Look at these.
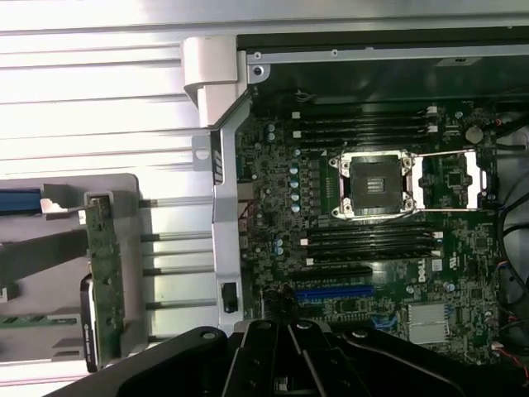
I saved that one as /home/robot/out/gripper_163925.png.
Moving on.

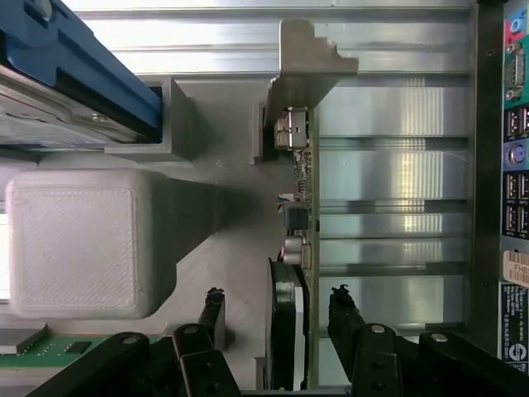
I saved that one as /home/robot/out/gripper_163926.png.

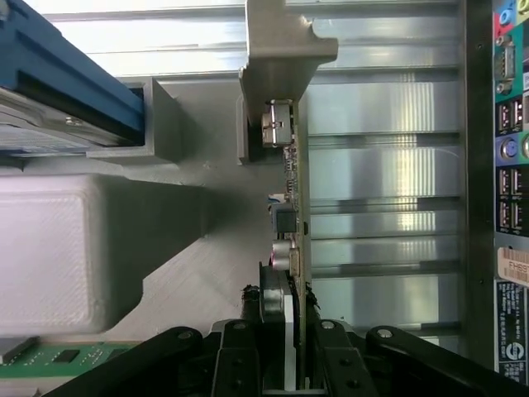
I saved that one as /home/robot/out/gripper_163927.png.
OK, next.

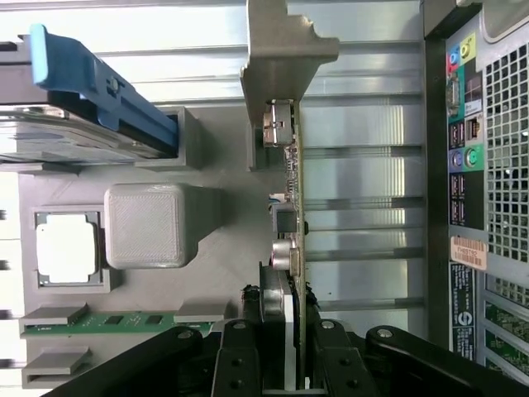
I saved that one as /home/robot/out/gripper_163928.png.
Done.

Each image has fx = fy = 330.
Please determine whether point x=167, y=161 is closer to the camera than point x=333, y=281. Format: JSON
{"result": true}
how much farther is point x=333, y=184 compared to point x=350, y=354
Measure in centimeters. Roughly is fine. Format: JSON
{"result_cm": 17}
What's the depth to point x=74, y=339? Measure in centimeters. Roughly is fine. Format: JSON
{"result_cm": 25}
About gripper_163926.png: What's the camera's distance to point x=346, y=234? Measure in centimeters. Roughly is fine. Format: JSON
{"result_cm": 21}
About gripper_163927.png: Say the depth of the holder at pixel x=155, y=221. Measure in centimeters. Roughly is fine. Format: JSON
{"result_cm": 9}
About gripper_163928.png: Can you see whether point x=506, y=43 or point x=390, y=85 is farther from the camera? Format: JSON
{"result": "point x=390, y=85"}
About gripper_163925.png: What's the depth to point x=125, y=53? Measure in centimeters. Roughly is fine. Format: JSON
{"result_cm": 37}
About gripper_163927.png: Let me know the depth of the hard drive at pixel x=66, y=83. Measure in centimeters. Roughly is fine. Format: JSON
{"result_cm": 10}
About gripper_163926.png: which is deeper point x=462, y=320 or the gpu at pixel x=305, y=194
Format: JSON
{"result": "point x=462, y=320"}
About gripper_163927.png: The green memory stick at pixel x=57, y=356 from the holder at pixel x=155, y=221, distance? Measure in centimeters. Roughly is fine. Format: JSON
{"result_cm": 15}
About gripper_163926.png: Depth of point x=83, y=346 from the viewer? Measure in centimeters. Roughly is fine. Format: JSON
{"result_cm": 19}
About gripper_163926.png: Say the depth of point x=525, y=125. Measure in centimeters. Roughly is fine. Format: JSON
{"result_cm": 17}
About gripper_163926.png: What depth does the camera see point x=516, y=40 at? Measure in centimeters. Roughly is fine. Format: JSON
{"result_cm": 17}
